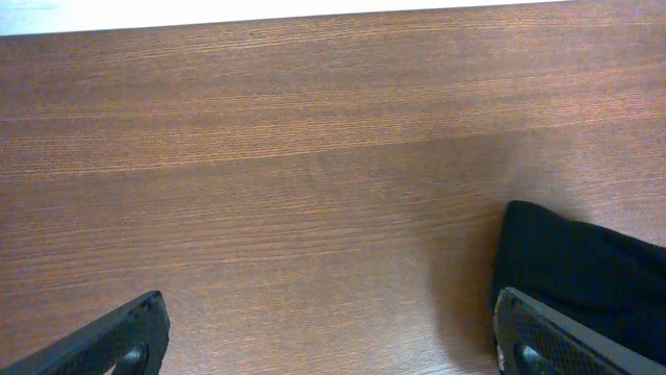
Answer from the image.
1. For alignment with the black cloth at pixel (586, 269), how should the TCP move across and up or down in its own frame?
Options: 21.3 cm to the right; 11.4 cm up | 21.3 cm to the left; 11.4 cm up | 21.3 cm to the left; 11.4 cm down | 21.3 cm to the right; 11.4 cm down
21.3 cm to the right; 11.4 cm down
